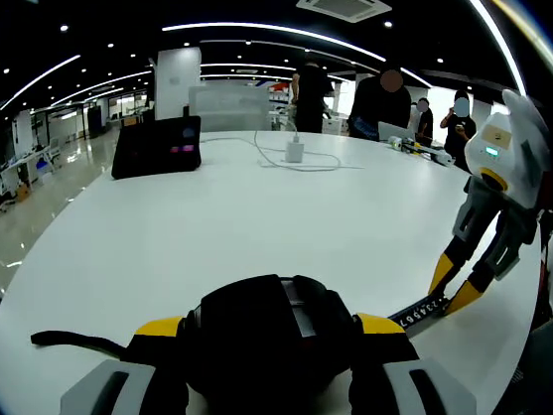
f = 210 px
Looking through the camera, the spot at [170, 208] is about 30 cm away.
Relative to the camera, the spot at [300, 200] sits at a depth of 36 cm.
The distance between the camera and the spot at [216, 149] comes out to 67 cm.
Measured from the camera, the spot at [279, 78] is 536 cm away.
The depth of the spot at [261, 203] is 34 cm.
In camera coordinates, the spot at [242, 70] has a depth of 524 cm.
Seen from the camera, the spot at [135, 293] lies at a depth of 16 cm.
